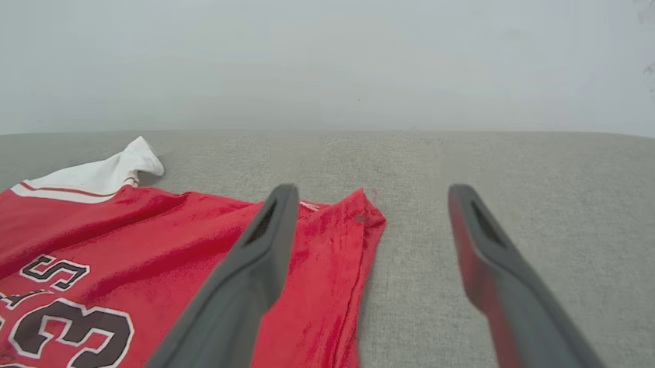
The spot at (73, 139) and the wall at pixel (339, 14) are 419 mm apart.
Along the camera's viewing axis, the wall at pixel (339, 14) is 553 mm out.
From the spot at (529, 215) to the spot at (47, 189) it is 472 mm.
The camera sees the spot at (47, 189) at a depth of 416 mm.
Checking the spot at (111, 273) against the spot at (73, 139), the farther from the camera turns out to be the spot at (73, 139).
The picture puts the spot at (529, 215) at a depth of 298 mm.
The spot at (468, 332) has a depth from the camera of 228 mm.
